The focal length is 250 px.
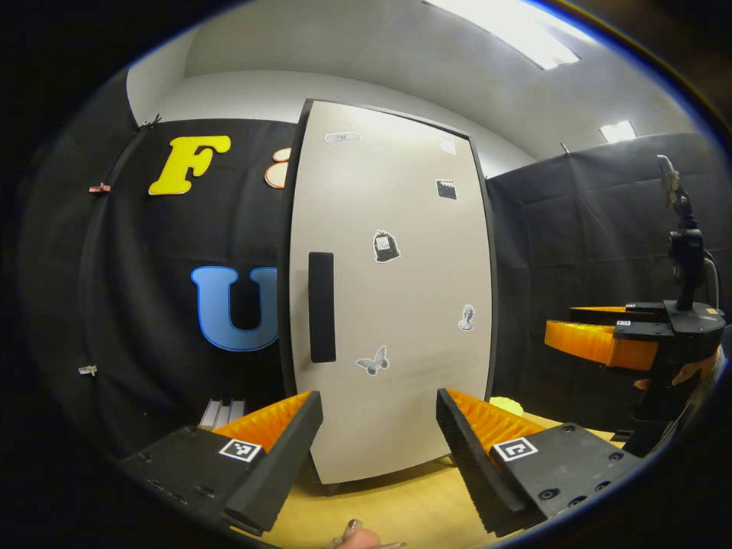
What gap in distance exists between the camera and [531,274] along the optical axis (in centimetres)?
120.6

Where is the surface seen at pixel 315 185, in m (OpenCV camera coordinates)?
(-0.079, -0.155, 0.349)

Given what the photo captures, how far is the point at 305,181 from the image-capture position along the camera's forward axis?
346 millimetres

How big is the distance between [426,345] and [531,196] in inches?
54.11

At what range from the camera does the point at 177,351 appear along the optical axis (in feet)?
1.928

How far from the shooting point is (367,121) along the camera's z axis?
0.388m

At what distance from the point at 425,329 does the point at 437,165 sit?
339mm

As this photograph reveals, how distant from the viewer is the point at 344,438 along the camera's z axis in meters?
0.313

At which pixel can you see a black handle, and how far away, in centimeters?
(322, 307), 32.9 centimeters

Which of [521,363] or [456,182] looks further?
[521,363]

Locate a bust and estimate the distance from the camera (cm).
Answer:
(467, 317), 38.7 cm

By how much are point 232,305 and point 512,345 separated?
147.0 cm

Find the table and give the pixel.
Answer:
[394, 507]

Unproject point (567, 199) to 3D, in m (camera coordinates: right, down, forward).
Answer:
(1.114, -0.485, 0.952)

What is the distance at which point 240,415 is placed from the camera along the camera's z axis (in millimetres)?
414

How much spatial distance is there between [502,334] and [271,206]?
1.441 m

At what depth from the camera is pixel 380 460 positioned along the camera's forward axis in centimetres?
32.1

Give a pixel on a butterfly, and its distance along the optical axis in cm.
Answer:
(375, 363), 34.2 cm

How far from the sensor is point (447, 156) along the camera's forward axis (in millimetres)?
417

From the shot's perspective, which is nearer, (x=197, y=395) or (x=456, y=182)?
(x=456, y=182)
